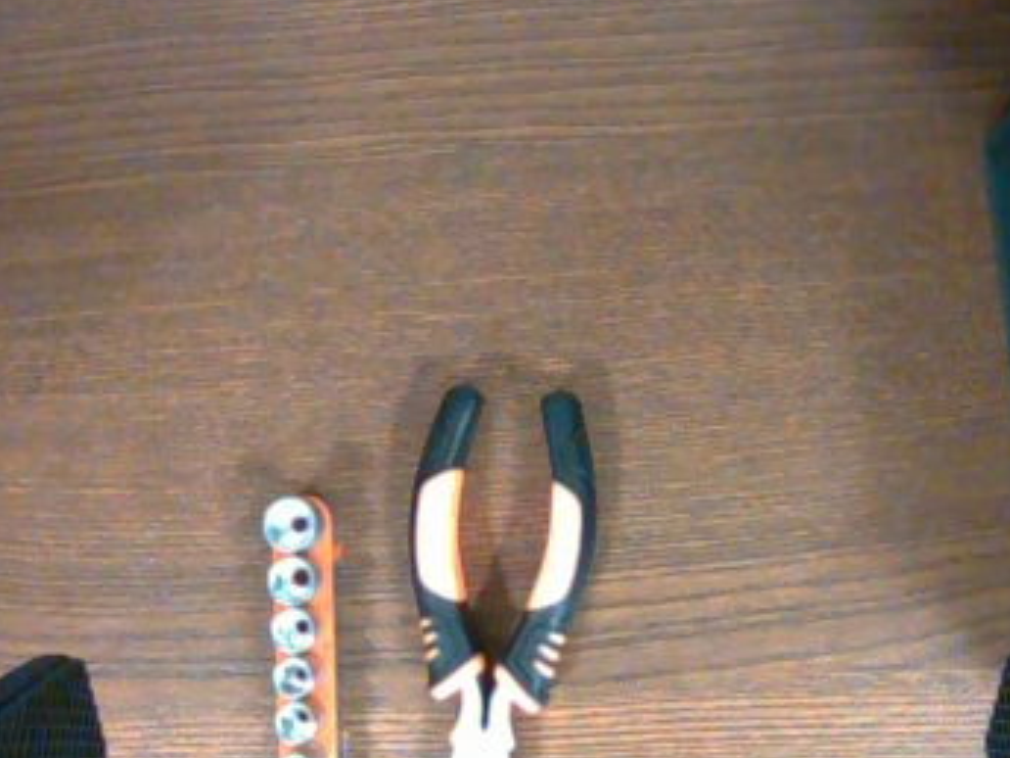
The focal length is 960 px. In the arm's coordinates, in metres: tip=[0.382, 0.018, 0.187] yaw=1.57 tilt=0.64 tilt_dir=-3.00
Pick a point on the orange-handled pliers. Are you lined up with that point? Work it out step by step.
Orange-handled pliers: at (500, 683)
Spot straight below the gripper: (613, 594)
Gap right in the image ≈ -0.031 m
Gap up in the image ≈ -0.024 m
Image right, in the arm's axes = (cos(yaw), sin(yaw)) = (cos(1.57), sin(1.57)) = (0.001, 1.000)
Image up, in the arm's axes = (-sin(yaw), cos(yaw)) = (-1.000, 0.001)
Move = gap right × image right + gap up × image up = -0.031 × (0.001, 1.000) + (-0.024) × (-1.000, 0.001) = (0.024, -0.031) m
New position = tip + move = (0.382, 0.018) + (0.024, -0.031) = (0.406, -0.013) m
Distance to move = √(0.024² + (-0.031)²) = 0.039 m
Lined up (within 0.02 m)? 0.039 ≥ 0.02, so no
